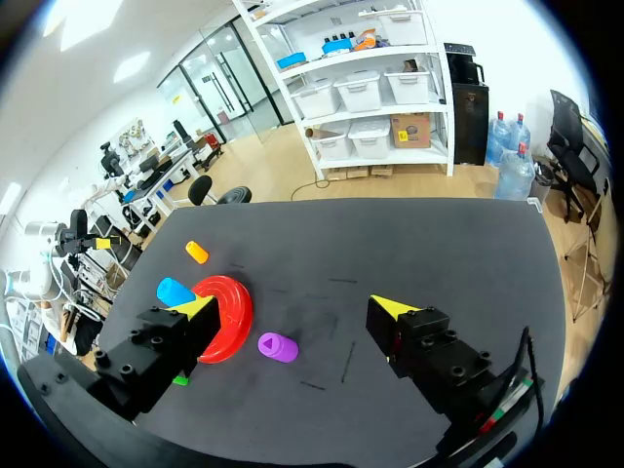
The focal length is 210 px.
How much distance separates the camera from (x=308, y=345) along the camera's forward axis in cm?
24.9

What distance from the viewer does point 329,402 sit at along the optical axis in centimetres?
18.1

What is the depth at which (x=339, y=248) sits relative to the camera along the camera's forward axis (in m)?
0.342

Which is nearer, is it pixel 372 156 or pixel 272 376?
pixel 272 376

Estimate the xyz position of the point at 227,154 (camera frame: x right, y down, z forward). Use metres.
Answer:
(-1.352, -1.365, 3.511)

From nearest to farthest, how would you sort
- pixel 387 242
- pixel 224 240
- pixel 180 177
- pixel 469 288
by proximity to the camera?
pixel 469 288, pixel 387 242, pixel 224 240, pixel 180 177

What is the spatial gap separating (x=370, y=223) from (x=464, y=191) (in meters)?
1.318

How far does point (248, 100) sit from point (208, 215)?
3.502m

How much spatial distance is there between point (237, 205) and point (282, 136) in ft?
9.209

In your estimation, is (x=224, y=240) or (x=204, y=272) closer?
(x=204, y=272)

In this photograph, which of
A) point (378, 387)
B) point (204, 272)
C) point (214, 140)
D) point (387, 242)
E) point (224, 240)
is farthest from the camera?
point (214, 140)

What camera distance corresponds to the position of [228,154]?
349.2 centimetres

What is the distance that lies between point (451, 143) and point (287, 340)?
1.510 meters

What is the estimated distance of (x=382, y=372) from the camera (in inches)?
7.27

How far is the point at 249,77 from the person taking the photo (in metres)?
2.867

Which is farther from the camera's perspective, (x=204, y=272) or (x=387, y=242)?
(x=204, y=272)

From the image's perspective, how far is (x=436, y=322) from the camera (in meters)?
0.062

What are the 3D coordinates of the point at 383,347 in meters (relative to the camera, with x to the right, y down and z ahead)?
(0.041, 0.059, 0.082)

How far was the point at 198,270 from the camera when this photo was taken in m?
0.448

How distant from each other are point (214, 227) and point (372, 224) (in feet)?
1.384

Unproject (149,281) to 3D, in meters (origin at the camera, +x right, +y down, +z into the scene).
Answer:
(-0.477, 0.170, 0.510)

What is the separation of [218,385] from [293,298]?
0.199 m

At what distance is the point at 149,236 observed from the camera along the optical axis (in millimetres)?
2653
